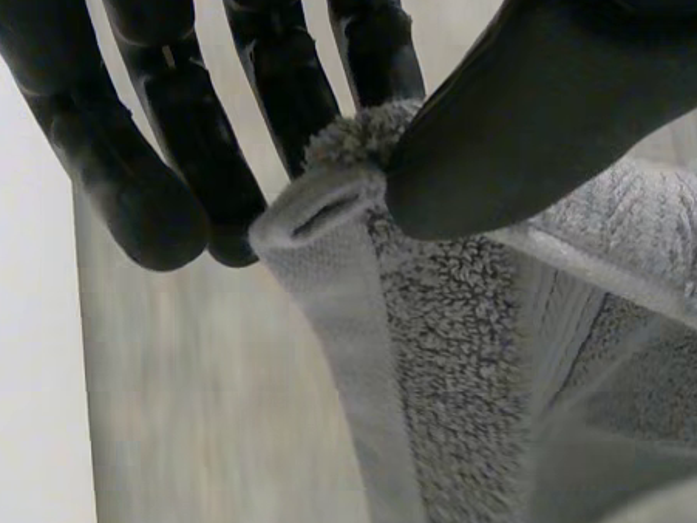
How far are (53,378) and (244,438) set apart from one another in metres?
0.169

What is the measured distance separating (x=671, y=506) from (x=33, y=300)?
564mm

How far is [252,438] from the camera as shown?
21.04 inches

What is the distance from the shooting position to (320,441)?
1.743 ft

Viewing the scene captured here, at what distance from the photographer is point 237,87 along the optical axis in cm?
58.3

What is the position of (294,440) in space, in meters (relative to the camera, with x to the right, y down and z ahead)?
(-0.048, 0.158, 0.533)

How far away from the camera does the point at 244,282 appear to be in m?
0.552

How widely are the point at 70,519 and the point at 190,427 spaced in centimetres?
11.8

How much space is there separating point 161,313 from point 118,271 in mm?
58

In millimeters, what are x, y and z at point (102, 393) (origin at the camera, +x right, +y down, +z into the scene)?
(-224, 121, 546)

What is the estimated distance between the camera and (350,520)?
522 millimetres

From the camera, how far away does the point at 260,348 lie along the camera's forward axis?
1.784 feet

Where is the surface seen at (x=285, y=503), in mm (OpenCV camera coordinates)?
(-56, 212, 526)

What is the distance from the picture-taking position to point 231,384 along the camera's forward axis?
0.541 metres

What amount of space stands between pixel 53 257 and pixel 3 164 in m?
0.088

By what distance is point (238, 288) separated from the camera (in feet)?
1.809

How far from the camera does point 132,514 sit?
0.531 meters
